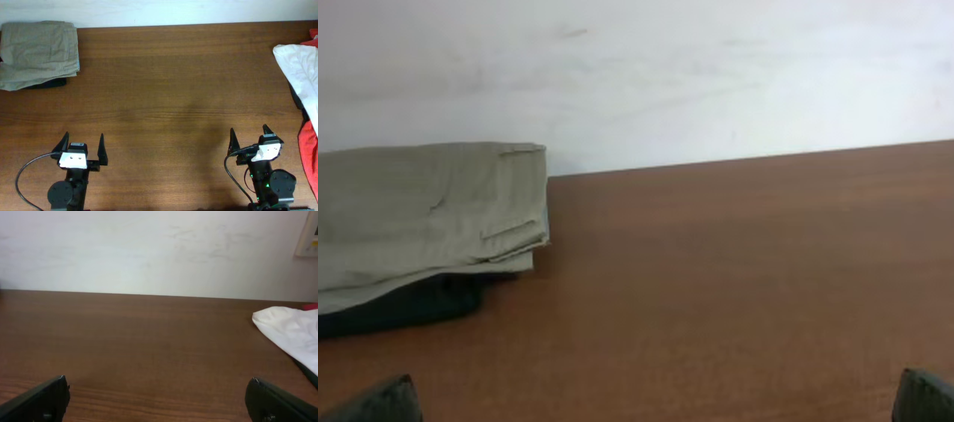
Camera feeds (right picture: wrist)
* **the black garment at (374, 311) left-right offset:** 8.9 inches left
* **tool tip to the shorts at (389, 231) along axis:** 11.8 inches
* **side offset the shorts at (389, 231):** 9.2 inches left
